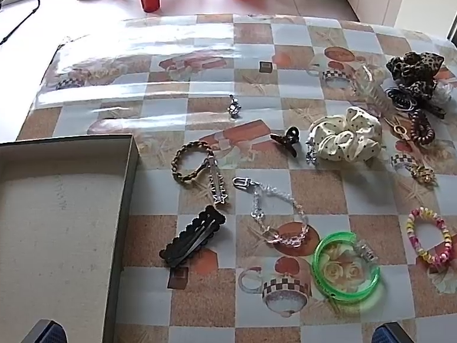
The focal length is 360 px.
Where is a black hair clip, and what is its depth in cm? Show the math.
Location: (211, 218)
Edge pixels: (165, 264), (219, 212)
Span in the image = √((219 - 165)² + (264 - 212)²) = 75 px
Physical span ≈ 8.1 cm
Distance = focal length · physical span / span in the image = 360 · 8.1 / 75 = 38.9 cm
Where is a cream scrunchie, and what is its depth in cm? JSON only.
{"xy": [352, 136], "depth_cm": 40.9}
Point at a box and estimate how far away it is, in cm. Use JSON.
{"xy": [43, 242], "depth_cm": 40.1}
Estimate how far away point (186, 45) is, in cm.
55.9
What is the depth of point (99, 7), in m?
1.673
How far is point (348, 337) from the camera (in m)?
0.342
